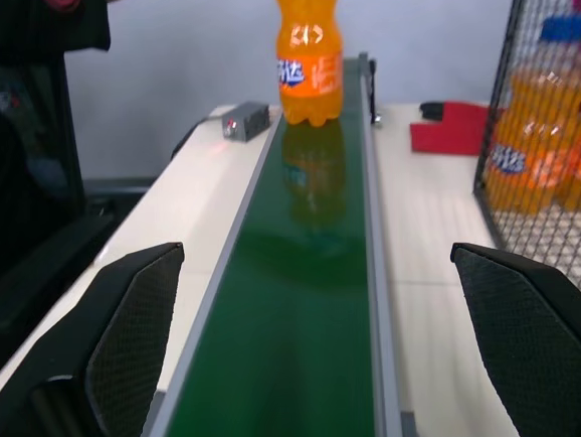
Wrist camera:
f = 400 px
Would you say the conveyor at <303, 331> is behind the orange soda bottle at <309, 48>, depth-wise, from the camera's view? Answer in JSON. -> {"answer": false}
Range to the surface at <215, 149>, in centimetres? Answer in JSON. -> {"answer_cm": 54.9}
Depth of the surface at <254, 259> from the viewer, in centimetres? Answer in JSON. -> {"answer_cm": 22.3}
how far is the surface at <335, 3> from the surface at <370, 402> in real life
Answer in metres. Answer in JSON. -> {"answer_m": 0.352}
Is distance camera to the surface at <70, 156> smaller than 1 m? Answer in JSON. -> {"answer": true}
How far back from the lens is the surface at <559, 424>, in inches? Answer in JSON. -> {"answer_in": 2.5}
